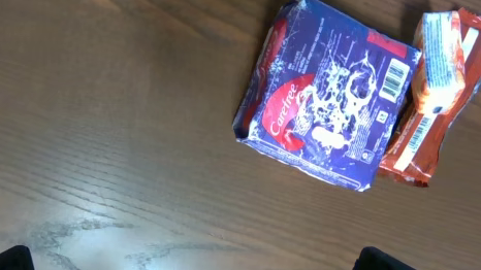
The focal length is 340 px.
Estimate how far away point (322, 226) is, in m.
0.334
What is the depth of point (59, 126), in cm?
29.4
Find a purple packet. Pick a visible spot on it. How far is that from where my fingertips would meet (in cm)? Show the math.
Where the fingertips would meet: pixel (189, 265), depth ≈ 9.5 cm
Purple packet: pixel (319, 109), depth ≈ 25.7 cm
Forward = object depth − fingertip depth = 25.7 − 9.5 = 16.2 cm
Right of the fingertips ≈ 9.8 cm
Down from the fingertips ≈ -6.2 cm
Total distance = √(forward² + right² + down²) = √(16.2² + 9.8² + (-6.2)²) = 19.9 cm
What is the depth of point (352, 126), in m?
0.264
